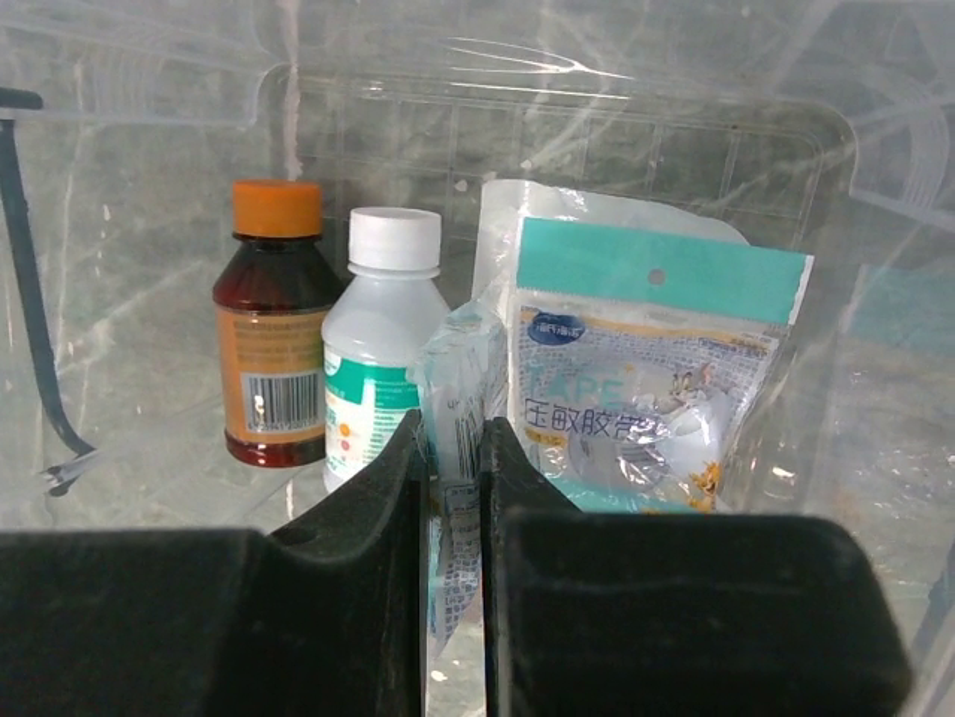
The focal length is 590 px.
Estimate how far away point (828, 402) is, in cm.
18.3
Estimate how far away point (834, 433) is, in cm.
18.5
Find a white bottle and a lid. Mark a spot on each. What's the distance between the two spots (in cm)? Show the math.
White bottle: pixel (390, 309), depth: about 18.0 cm
Lid: pixel (270, 208), depth: about 18.9 cm
Gap across the image: about 5.2 cm
Depth gap = 18.9 - 18.0 = 0.9 cm
Distance = sqrt(gap across the image^2 + depth gap^2) = sqrt(5.2^2 + 0.9^2) = 5.3 cm
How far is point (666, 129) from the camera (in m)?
0.175
